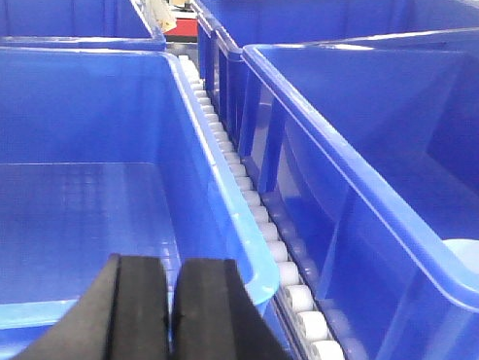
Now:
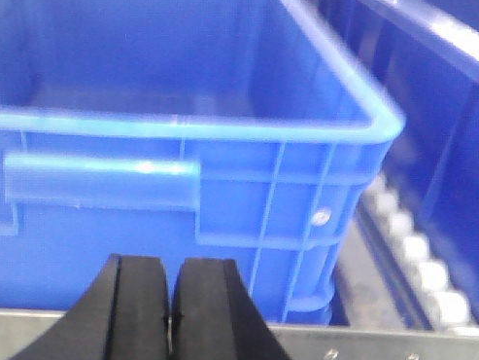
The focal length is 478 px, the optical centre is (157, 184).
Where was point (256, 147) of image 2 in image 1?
hidden
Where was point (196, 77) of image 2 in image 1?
[104, 147]
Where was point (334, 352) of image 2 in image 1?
out of view
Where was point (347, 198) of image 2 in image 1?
hidden
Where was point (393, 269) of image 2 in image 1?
[297, 347]
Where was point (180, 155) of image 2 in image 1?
hidden
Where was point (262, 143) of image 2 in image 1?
hidden
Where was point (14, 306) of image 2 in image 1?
out of view
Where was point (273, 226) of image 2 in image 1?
out of view
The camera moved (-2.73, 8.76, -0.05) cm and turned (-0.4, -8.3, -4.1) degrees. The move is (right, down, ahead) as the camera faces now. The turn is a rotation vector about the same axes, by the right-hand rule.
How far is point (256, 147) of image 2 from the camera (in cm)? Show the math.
In image 1: hidden, so can't triangulate
Estimated depth ~ 25.1 cm
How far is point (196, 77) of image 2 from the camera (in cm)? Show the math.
In image 1: (104, 147)
Lens distortion: small
Corrected for the turn = (104, 147) rotated by (0.4, 8.3, 4.1) degrees = (176, 143)
Disparity in y = 143 - 77 = 66 px
Pixels from centre = 143 - 184 = -41 px
Depth = (focal length * move down - pixels from centre * move ahead) / disparity = (478 * 8.76 - (-41) * (-0.05)) / 66 = (4187.28 - 2.05) / 66 = 4185.23 / 66 = 63.4 cm
